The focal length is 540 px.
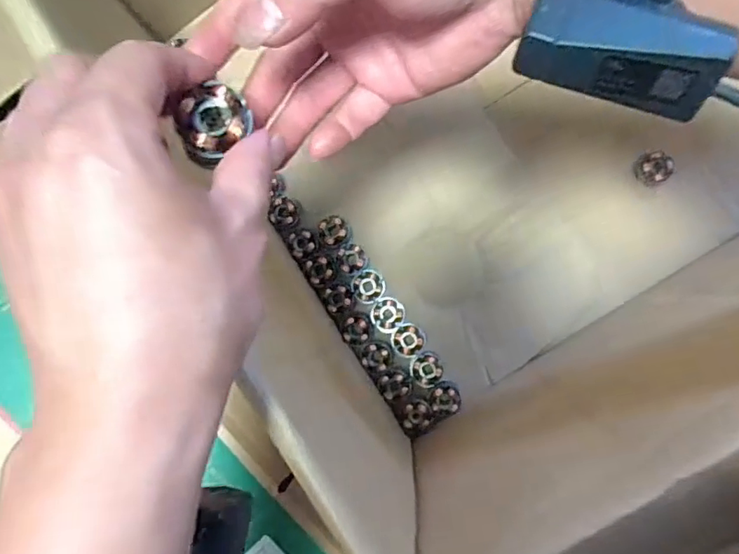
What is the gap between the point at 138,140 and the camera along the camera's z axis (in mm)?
154

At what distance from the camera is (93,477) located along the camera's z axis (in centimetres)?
14.0

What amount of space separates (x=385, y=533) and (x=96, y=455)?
135 mm

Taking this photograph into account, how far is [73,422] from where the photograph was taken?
0.480 ft

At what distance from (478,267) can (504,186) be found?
0.257 feet

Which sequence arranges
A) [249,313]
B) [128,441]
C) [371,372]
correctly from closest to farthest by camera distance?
1. [128,441]
2. [249,313]
3. [371,372]

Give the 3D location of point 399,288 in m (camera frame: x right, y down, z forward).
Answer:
(0.028, 0.011, 0.505)

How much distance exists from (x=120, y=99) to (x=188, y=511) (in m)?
0.120

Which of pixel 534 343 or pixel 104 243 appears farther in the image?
pixel 534 343

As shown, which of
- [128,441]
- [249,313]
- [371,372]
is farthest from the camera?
[371,372]

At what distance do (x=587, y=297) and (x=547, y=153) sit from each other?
13.8 centimetres

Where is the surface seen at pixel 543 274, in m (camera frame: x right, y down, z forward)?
(0.161, -0.002, 0.500)

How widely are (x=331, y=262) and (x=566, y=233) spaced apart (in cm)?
21.9

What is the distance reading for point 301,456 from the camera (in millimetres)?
223

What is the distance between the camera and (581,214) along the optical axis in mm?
499

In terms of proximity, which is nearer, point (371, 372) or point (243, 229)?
point (243, 229)

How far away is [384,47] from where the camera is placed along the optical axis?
0.256m

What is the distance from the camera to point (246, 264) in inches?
6.93

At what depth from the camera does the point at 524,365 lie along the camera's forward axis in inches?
19.18

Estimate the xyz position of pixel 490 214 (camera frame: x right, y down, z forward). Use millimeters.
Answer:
(113, -59, 506)

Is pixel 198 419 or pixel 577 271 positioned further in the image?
pixel 577 271

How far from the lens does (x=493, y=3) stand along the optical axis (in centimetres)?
22.2

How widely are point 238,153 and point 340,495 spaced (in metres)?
0.143
